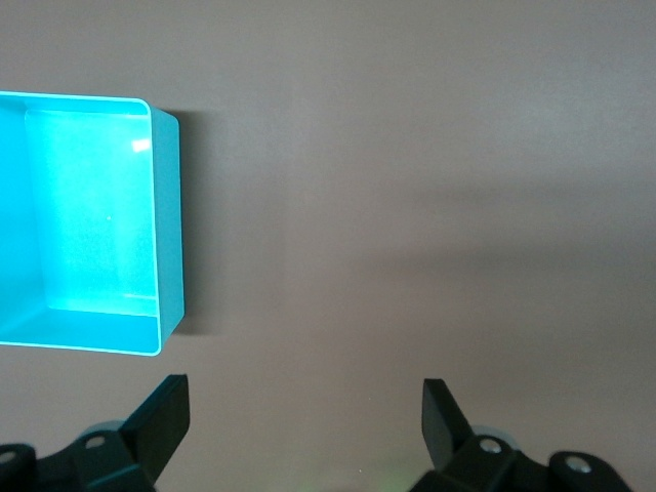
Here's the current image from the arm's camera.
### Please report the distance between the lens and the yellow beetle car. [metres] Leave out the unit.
not found

